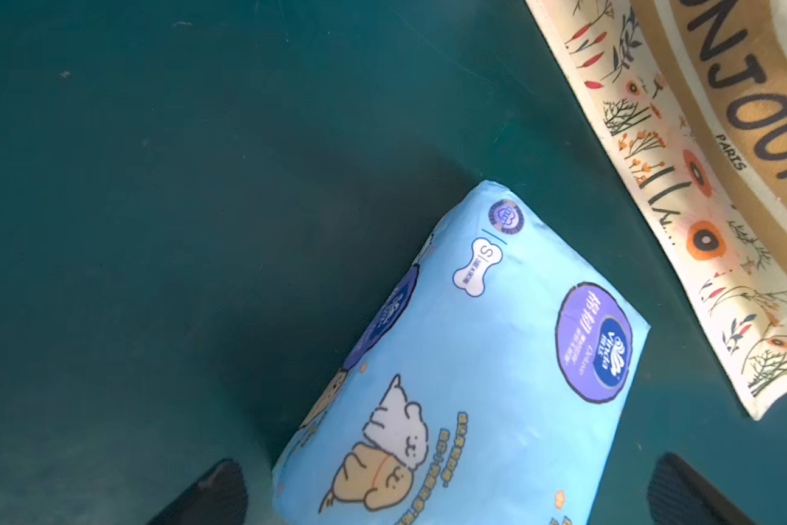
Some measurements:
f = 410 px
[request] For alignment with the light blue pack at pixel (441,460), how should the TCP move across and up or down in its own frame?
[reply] left 0.1 in, then down 1.3 in
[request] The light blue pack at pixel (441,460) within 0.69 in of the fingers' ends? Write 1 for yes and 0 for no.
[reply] 0
